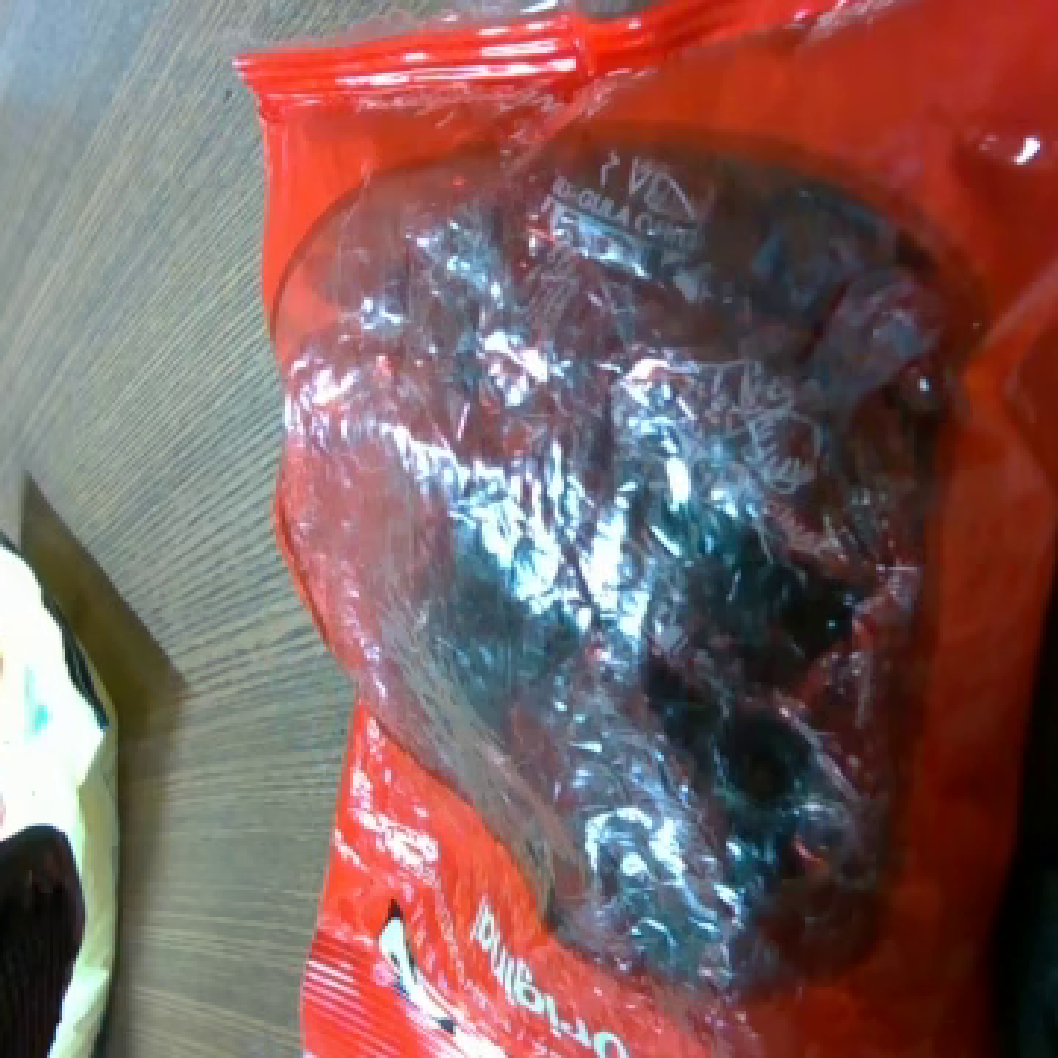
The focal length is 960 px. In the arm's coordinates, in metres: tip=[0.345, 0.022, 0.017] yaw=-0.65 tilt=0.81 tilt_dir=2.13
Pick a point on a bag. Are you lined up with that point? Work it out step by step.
Bag: at (695, 245)
Going straight down, the gripper lands at: (535, 876)
Error right in the image ≈ 0.017 m
Error up in the image ≈ 0.059 m
Image right, in the arm's axes = (cos(yaw), sin(yaw)) = (cos(-0.65), sin(-0.65)) = (0.796, -0.605)
Image up, in the arm's axes = (-sin(yaw), cos(yaw)) = (0.605, 0.796)
Move = error right · image right + error up · image up = 0.017 · (0.796, -0.605) + 0.059 · (0.605, 0.796) = (0.049, 0.037) m
Goal = tip + move = (0.345, 0.022) + (0.049, 0.037) = (0.394, 0.059) m
Distance to move = √(0.049² + 0.037²) = 0.061 m
Lined up (within 0.02 m)? 0.061 ≥ 0.02, so no
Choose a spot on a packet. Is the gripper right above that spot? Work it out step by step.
Packet: at (33, 721)
Going straight down, the gripper lands at: (535, 876)
Error right in the image ≈ -0.240 m
Error up in the image ≈ -0.058 m (measured parallel to the ground, though from here the point appears above the landing spot)
Image right, in the arm's axes = (cos(yaw), sin(yaw)) = (cos(-0.65), sin(-0.65)) = (0.796, -0.605)
Image up, in the arm's axes = (-sin(yaw), cos(yaw)) = (0.605, 0.796)
Move = error right · image right + error up · image up = -0.240 · (0.796, -0.605) + (-0.058) · (0.605, 0.796) = (-0.226, 0.099) m
Goal = tip + move = (0.345, 0.022) + (-0.226, 0.099) = (0.119, 0.121) m
Distance to move = √((-0.226)² + 0.099²) = 0.247 m
Lined up (within 0.02 m)? 0.247 ≥ 0.02, so no
